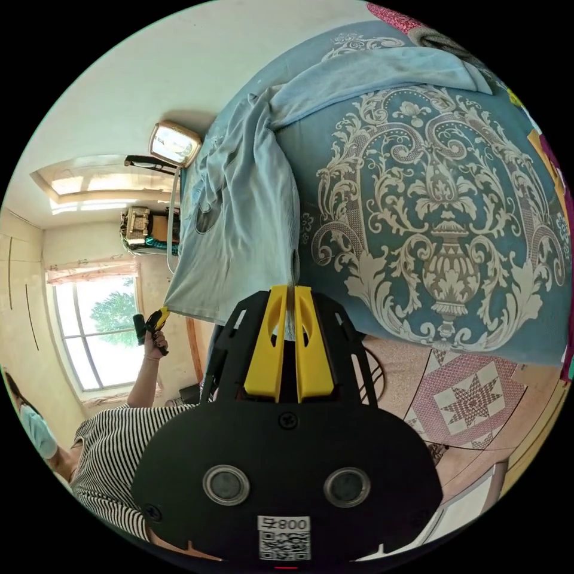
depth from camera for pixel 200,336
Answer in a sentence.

Pixel 200,336 has a depth from the camera of 356.1 centimeters.

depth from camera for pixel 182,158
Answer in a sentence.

Pixel 182,158 has a depth from the camera of 102.7 centimeters.

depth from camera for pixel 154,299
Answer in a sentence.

Pixel 154,299 has a depth from the camera of 309.3 centimeters.

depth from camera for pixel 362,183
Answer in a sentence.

Pixel 362,183 has a depth from the camera of 24.6 centimeters.

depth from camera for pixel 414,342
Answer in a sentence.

Pixel 414,342 has a depth from the camera of 22.7 centimeters.

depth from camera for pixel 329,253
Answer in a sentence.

Pixel 329,253 has a depth from the camera of 31.0 centimeters.

